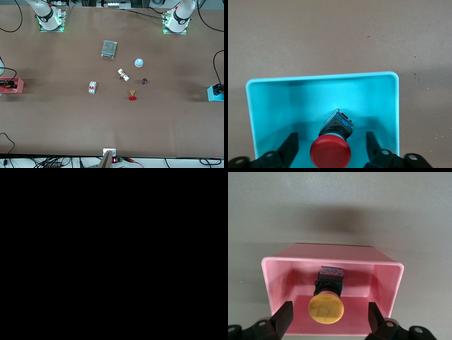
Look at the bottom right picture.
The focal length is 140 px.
In the photo, the pink bin at pixel (277, 273) is found to the left of the gripper.
The gap between the jaw tips and the yellow button at pixel (326, 309) is about 2.3 centimeters.
For the arm to point straight at the pink bin at pixel (277, 273), its up/down shift in the gripper's own frame is 4.0 centimeters up.
